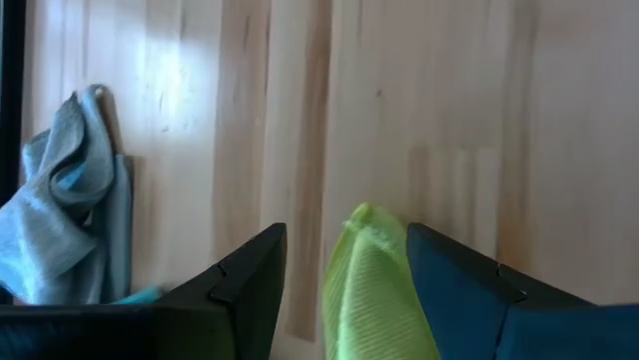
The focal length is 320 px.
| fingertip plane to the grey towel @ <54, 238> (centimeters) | 11.9 |
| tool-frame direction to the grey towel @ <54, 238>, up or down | down |
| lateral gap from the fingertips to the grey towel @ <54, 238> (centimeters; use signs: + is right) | -21.6 |
